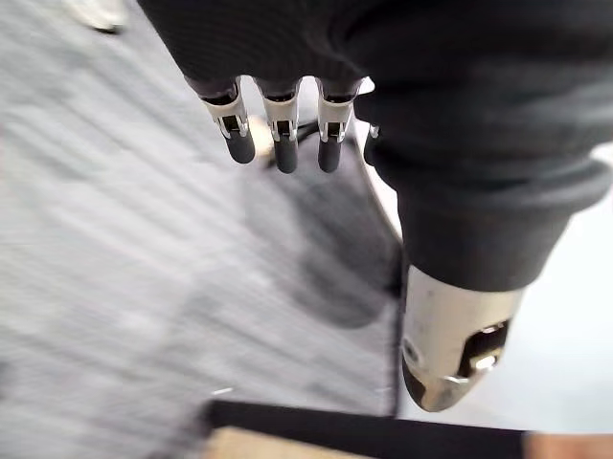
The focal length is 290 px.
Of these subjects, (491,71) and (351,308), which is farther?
(351,308)

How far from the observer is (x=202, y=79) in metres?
0.090

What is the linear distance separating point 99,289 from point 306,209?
646 mm

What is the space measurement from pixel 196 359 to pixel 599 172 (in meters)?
0.711

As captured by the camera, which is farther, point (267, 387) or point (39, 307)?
point (267, 387)

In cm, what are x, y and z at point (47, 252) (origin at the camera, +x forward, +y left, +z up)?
(52.8, 48.6, -2.7)

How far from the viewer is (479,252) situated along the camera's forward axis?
66 mm

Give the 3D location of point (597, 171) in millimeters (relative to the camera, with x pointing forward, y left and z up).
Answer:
(56, -55, 13)

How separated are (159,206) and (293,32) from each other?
2.387 feet

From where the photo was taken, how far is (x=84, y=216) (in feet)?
1.926

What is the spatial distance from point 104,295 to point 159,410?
24.6cm

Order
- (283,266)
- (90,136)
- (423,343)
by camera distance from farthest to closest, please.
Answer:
(283,266), (90,136), (423,343)

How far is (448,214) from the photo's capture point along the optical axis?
0.064 m

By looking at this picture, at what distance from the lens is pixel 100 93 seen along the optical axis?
0.691 meters

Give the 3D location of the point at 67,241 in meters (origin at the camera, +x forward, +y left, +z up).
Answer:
(0.553, 0.470, -0.007)

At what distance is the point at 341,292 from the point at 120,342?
25.90 inches

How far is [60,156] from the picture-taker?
23.38 inches

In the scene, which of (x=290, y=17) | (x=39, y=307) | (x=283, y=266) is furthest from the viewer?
(x=283, y=266)

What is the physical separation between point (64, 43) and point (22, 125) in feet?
0.845

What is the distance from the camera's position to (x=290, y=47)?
0.073 meters

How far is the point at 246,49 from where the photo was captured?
0.075 metres

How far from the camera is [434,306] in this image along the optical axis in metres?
0.080

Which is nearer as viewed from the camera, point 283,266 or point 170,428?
point 170,428
